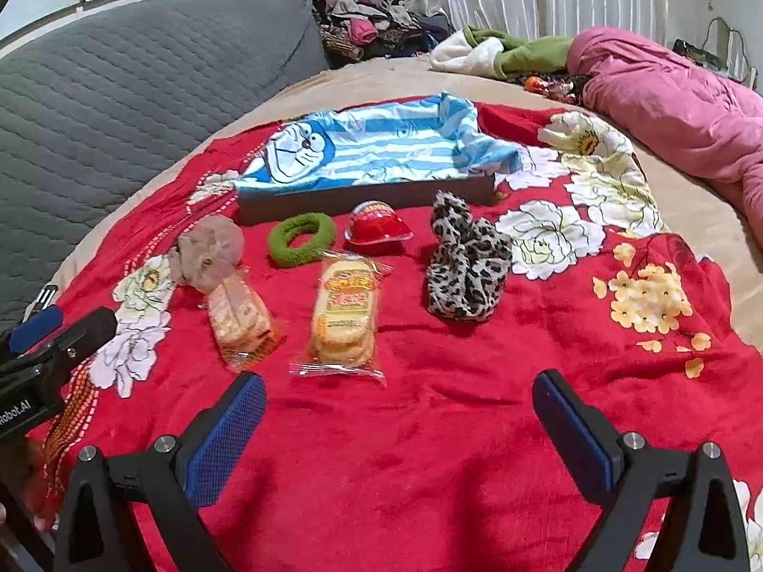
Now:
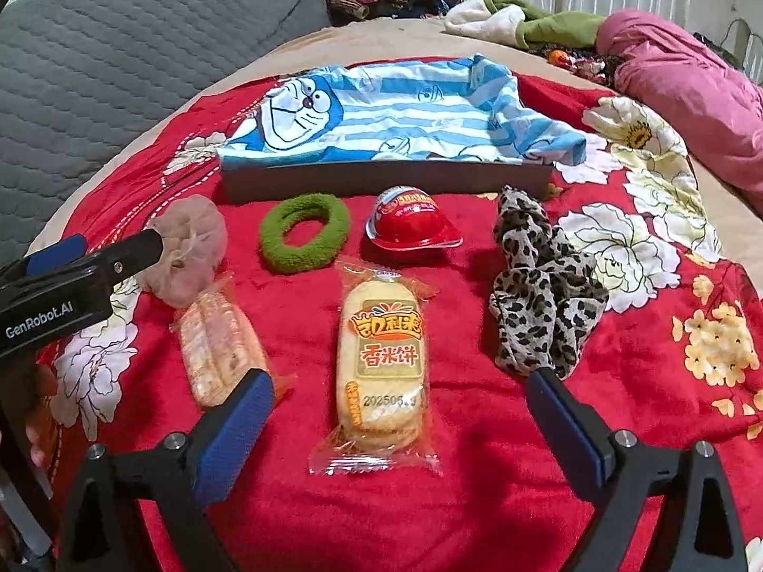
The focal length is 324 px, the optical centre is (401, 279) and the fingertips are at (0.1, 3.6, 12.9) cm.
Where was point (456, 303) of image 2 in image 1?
[406, 277]
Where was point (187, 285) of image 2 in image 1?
[214, 278]
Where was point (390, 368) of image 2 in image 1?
[348, 306]
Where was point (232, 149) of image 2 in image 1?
[245, 182]
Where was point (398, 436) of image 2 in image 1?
[352, 351]
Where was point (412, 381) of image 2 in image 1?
[361, 313]
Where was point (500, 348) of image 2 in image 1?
[429, 298]
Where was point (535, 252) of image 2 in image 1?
[456, 232]
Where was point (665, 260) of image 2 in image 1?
[591, 237]
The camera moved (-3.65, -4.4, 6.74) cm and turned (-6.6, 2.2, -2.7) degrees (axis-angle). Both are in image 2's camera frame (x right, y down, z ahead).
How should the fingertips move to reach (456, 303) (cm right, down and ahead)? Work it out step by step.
Match in image 1: (406, 277)
Lens distortion: small
Without the rotation = (406, 277) rotated by (6.6, -2.2, 2.7) degrees = (395, 239)
Disparity in y = 239 - 303 = -64 px
Pixels from centre = 239 - 279 = -40 px
Depth = (focal length * move down - pixels from centre * move ahead) / disparity = (324 * (-4.4) - (-40) * 6.74) / (-64) = (-1425.6 - (-269.6)) / (-64) = -1156 / (-64) = 18.1 cm
Right of the camera = (x - centre x) * depth / focal length = (456 - 401) * 18.1 / 324 = 3.1 cm
Down from the camera = (y - centre y) * depth / focal length = (303 - 279) * 18.1 / 324 = 1.3 cm
Offset = (right, down, depth) - fingertips = (3.1, 1.3, 18.1) - (0.1, 3.6, 12.9) = (3.0, -2.3, 5.2) cm
Between the fingers? no
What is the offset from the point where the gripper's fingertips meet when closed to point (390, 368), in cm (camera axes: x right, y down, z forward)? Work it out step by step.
Match in image 1: (348, 306)
Lens distortion: small
Without the rotation = (348, 306) rotated by (6.6, -2.2, 2.7) degrees = (335, 266)
Disparity in y = 266 - 368 = -102 px
Pixels from centre = 266 - 279 = -13 px
Depth = (focal length * move down - pixels from centre * move ahead) / disparity = (324 * (-4.4) - (-13) * 6.74) / (-102) = (-1425.6 - (-87.62)) / (-102) = -1337.98 / (-102) = 13.1 cm
Right of the camera = (x - centre x) * depth / focal length = (390 - 401) * 13.1 / 324 = -0.4 cm
Down from the camera = (y - centre y) * depth / focal length = (368 - 279) * 13.1 / 324 = 3.6 cm
Offset = (right, down, depth) - fingertips = (-0.4, 3.6, 13.1) - (0.1, 3.6, 12.9) = (-0.5, 0.0, 0.2) cm
Between the fingers? yes
